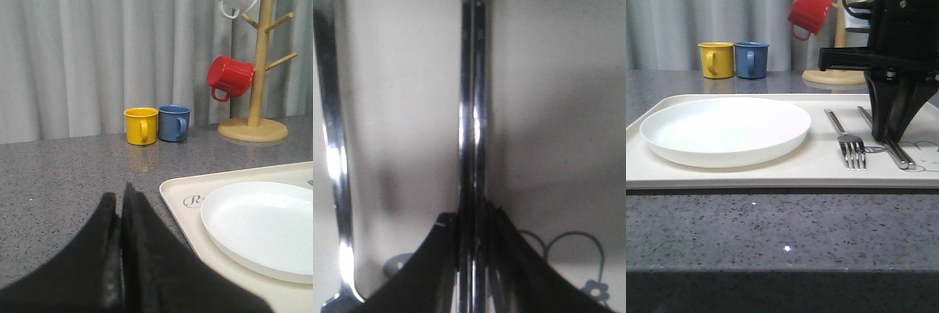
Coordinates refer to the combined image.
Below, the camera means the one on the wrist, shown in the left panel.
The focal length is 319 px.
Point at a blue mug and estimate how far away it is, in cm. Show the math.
Position in the image: (174, 123)
Endpoints: (158, 123), (188, 123)
Span in the image = 188 - 158 = 30 px
Physical span ~ 6.7 cm
Distance from the camera = focal length * physical span / span in the image = 319 * 6.7 / 30 = 71.2 cm
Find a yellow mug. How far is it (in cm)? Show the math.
Position in the image: (141, 126)
Endpoints: (126, 126), (157, 126)
Span in the image = 157 - 126 = 31 px
Physical span ~ 6.8 cm
Distance from the camera = focal length * physical span / span in the image = 319 * 6.8 / 31 = 70.0 cm
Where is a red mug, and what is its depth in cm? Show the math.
Position in the image: (229, 77)
Endpoints: (207, 74), (250, 86)
Span in the image = sqrt((250 - 207)**2 + (86 - 74)**2) = 45 px
Physical span ~ 9.3 cm
Distance from the camera = focal length * physical span / span in the image = 319 * 9.3 / 45 = 65.9 cm
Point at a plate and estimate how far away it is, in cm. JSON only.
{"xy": [272, 227], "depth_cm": 39.3}
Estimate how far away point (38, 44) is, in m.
0.701
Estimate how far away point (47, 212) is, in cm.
45.4
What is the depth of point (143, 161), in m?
0.613
